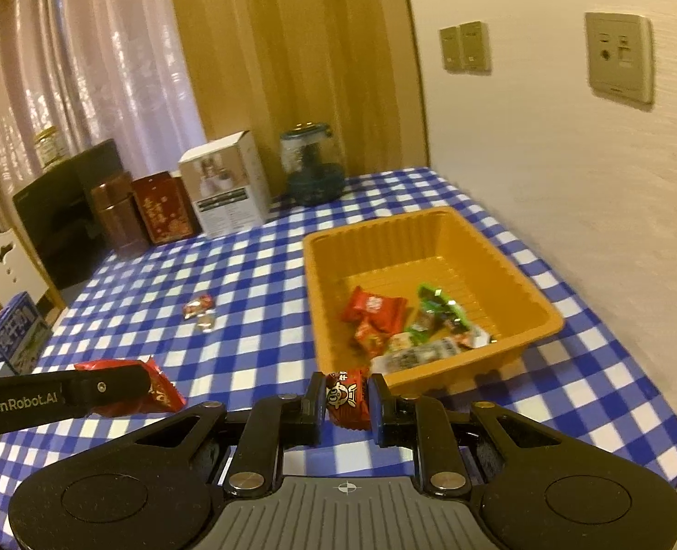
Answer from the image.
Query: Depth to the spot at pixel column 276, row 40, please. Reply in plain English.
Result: Measured from the camera, the spot at pixel column 276, row 40 is 24.1 in away.
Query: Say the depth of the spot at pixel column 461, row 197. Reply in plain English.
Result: From where the picture was taken, the spot at pixel column 461, row 197 is about 24.9 in away.
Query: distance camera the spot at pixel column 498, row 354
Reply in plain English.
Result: Along the camera's viewing axis, the spot at pixel column 498, row 354 is 10.6 in out.
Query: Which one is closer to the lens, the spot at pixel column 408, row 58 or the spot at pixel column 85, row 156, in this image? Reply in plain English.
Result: Between the spot at pixel column 408, row 58 and the spot at pixel column 85, row 156, the one closer to the camera is the spot at pixel column 408, row 58.
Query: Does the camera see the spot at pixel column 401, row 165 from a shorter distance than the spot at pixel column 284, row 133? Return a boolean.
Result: False
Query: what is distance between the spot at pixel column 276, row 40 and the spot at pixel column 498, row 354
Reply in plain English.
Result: The spot at pixel column 276, row 40 and the spot at pixel column 498, row 354 sit about 28.6 in from each other.
